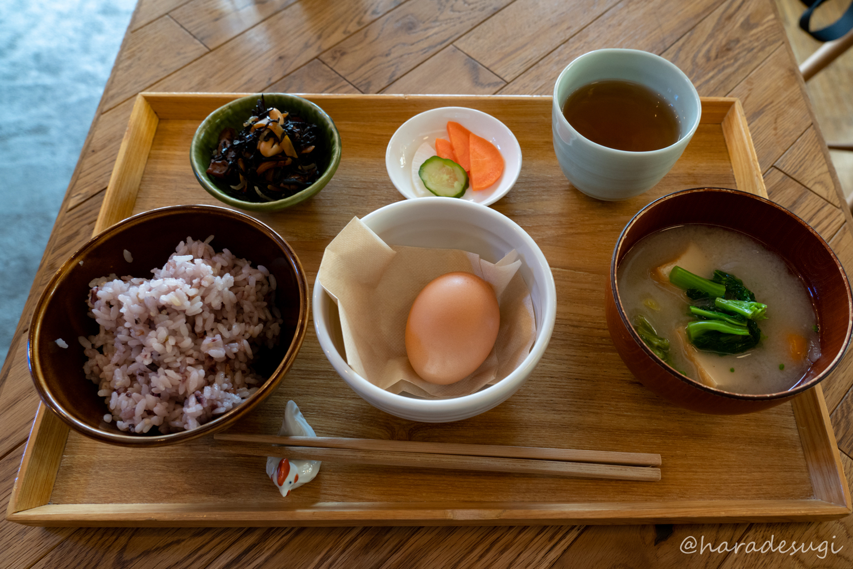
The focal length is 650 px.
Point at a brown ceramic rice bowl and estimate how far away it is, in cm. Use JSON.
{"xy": [169, 326], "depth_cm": 30.1}
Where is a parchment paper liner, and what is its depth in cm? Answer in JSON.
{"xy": [392, 296], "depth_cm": 32.4}
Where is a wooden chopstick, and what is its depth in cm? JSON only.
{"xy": [433, 461], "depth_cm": 29.9}
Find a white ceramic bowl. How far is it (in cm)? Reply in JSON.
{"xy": [452, 235], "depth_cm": 33.0}
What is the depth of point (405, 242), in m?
0.330
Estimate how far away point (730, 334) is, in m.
0.302
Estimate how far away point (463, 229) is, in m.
0.325
